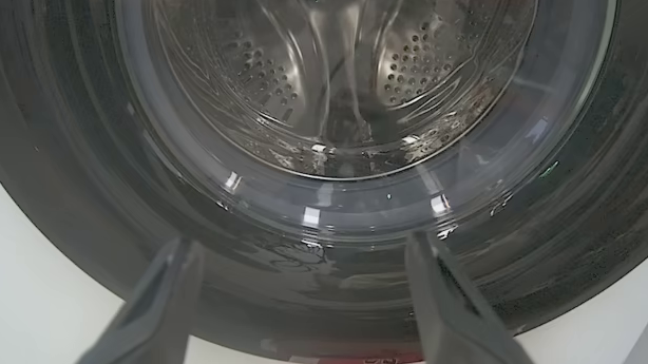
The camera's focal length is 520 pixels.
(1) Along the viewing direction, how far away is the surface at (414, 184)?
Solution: 376mm
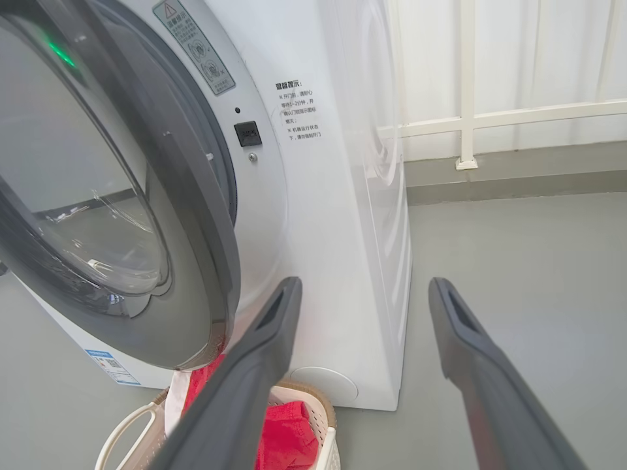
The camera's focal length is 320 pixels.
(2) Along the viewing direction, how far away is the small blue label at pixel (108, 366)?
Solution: 626mm
